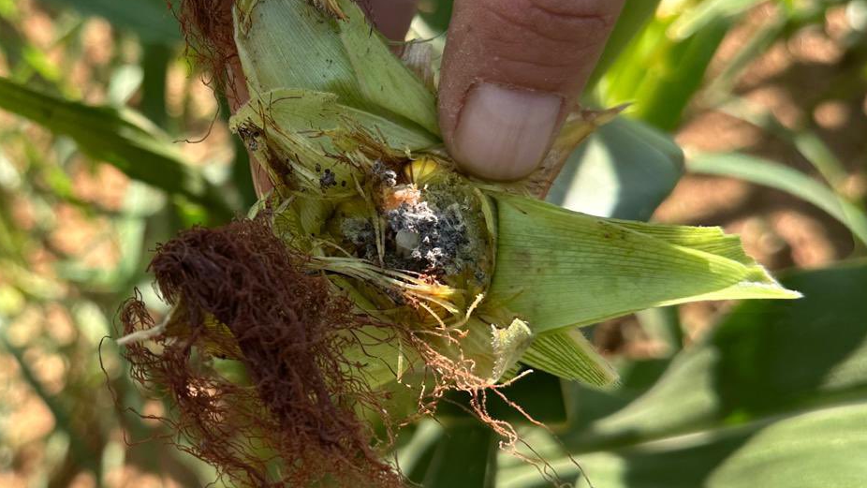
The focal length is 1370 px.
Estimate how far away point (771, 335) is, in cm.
23.2
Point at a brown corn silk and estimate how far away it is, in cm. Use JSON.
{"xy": [277, 361], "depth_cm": 19.9}
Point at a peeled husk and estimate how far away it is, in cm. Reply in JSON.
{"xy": [361, 225], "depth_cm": 20.9}
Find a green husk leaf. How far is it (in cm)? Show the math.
Pixel: (611, 267)
Endpoints: (497, 260), (797, 293)
Span in the image = sqrt((797 - 497)^2 + (293 - 260)^2) = 302 px
Real span ≈ 4.3 cm
Depth = focal length * real span / span in the image = 1370 * 4.3 / 302 = 19.5 cm
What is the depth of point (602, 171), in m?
0.239
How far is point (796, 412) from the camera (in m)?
0.233
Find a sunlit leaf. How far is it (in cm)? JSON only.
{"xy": [78, 125], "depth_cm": 24.2}
